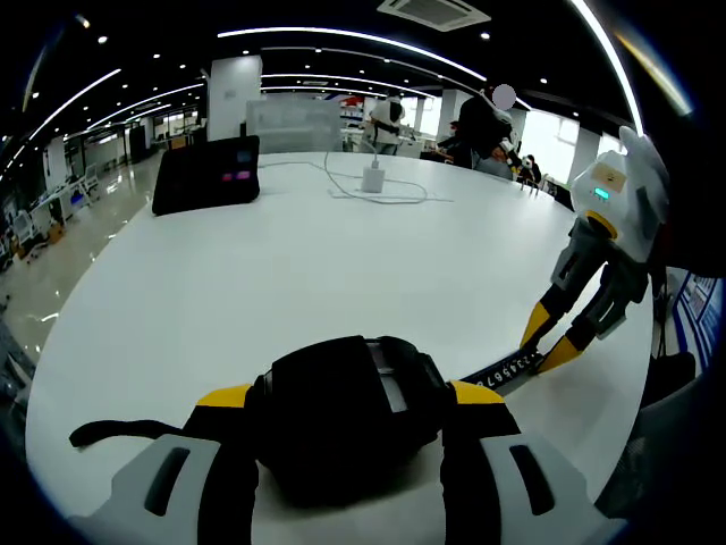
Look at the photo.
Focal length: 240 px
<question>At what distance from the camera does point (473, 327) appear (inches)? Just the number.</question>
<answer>8.5</answer>
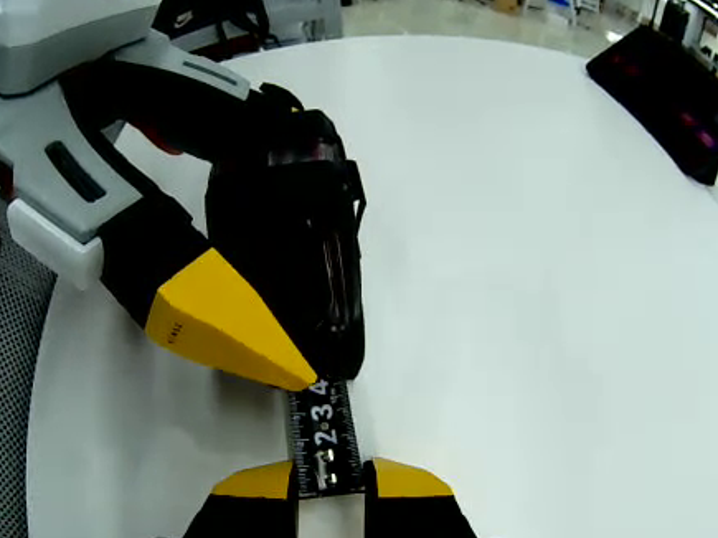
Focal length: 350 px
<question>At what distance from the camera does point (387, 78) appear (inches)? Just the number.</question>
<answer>11.6</answer>
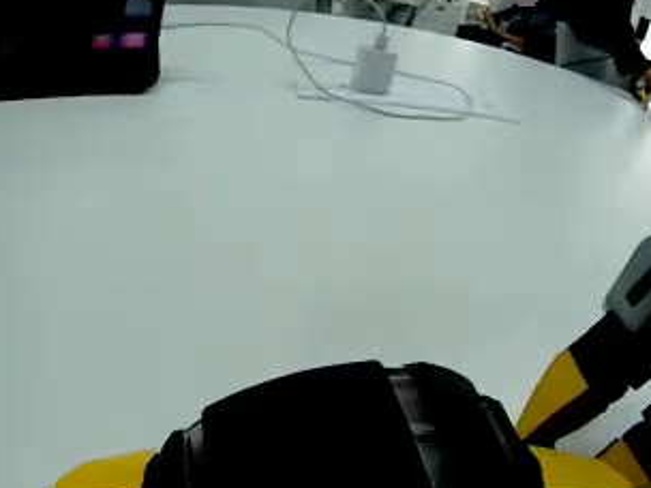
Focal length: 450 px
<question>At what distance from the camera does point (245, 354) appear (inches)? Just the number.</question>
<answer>7.6</answer>
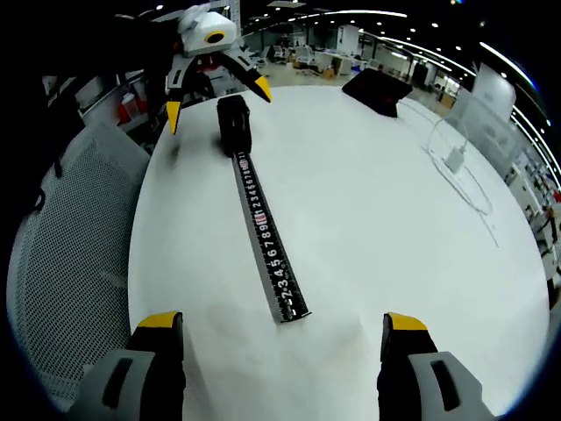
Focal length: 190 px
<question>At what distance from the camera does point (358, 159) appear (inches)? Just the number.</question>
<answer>11.1</answer>
